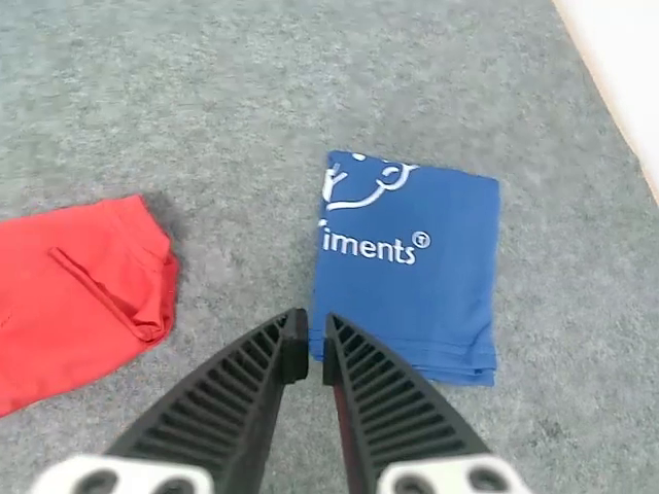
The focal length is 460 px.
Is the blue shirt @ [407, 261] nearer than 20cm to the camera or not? Nope.
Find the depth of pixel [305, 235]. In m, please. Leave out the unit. 0.367
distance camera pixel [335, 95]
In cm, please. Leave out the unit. 41.2
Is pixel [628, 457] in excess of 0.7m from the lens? Nope.
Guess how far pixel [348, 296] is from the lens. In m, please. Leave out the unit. 0.332
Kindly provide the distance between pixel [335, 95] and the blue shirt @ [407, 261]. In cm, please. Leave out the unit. 16.7
